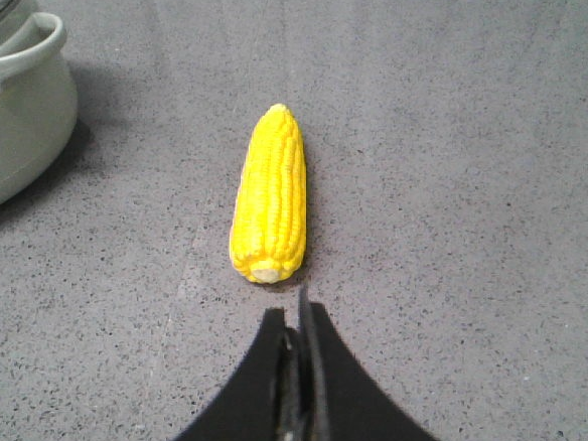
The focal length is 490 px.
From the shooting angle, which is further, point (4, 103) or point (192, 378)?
point (4, 103)

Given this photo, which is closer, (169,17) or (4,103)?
(4,103)

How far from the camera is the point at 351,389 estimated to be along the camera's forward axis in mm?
79

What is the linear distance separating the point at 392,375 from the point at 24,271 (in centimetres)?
26.2

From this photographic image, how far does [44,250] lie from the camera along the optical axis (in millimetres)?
367

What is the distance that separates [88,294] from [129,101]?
23.2 centimetres

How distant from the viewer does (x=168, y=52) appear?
55.8 cm

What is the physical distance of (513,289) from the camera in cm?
33.7

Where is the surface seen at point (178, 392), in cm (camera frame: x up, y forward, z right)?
(-10.0, 29.3, -6.7)

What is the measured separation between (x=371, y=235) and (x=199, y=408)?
0.170 metres

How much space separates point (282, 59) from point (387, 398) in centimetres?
51.2

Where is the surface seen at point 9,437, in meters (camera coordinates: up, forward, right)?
(-0.120, 0.277, -0.157)

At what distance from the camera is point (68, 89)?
0.414 meters

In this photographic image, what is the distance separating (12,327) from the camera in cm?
32.3

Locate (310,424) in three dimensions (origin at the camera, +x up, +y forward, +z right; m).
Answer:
(-0.035, 0.088, 0.003)

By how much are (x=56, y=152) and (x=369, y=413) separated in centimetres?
39.8

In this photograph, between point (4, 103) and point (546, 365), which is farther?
point (4, 103)

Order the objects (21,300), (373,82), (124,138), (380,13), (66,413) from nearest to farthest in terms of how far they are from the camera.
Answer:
1. (66,413)
2. (21,300)
3. (124,138)
4. (373,82)
5. (380,13)

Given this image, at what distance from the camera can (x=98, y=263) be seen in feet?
1.173

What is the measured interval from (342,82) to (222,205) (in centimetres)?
20.8

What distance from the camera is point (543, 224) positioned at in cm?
37.6

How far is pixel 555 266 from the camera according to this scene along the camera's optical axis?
0.350 m

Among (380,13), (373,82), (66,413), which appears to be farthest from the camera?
(380,13)
